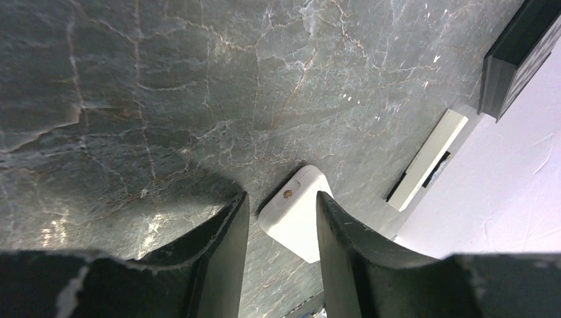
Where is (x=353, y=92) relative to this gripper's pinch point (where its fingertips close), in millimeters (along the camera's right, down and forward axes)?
(43, -59, 20)

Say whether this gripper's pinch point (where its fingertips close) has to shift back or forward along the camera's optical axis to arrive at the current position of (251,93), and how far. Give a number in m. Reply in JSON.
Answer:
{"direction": "back", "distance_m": 0.037}

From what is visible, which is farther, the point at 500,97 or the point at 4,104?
the point at 500,97

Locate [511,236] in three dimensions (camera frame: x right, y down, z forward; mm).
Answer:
(560, 190, 701)

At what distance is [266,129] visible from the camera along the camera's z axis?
13.2 cm

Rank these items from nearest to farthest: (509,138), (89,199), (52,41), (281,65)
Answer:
(52,41) → (89,199) → (281,65) → (509,138)

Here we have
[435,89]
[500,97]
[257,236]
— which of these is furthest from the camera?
[500,97]

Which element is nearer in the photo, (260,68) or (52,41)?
(52,41)

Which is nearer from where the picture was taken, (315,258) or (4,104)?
(4,104)

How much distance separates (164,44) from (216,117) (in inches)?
1.31

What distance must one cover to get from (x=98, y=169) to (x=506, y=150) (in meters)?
0.870

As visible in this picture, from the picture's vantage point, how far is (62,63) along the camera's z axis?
66mm

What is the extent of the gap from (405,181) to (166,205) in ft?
1.168

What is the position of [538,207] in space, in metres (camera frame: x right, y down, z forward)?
(0.604, 0.112, 0.674)

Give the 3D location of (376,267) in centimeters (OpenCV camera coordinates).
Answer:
(1.7, 2.0, 5.2)

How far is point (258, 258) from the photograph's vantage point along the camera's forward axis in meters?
0.213

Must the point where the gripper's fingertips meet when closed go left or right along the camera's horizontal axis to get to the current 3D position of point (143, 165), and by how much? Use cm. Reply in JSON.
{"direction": "left", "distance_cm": 4.6}

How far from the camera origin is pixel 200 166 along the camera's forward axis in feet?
0.380

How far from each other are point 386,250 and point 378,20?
120mm

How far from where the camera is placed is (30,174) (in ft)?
0.242

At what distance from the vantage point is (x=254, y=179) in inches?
5.86

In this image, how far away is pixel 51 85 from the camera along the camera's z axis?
6.7cm

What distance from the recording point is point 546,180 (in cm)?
66.7

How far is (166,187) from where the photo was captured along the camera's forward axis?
0.109m

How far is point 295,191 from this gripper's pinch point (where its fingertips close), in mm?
17

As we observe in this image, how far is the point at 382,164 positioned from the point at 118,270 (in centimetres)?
29.0

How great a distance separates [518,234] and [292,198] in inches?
31.19
